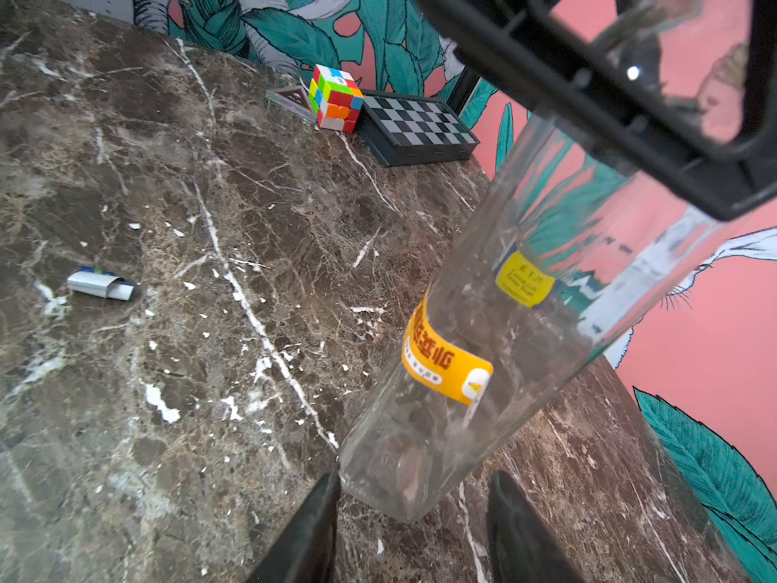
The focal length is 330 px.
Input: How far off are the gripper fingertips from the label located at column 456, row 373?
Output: Approx. 1.4 in.
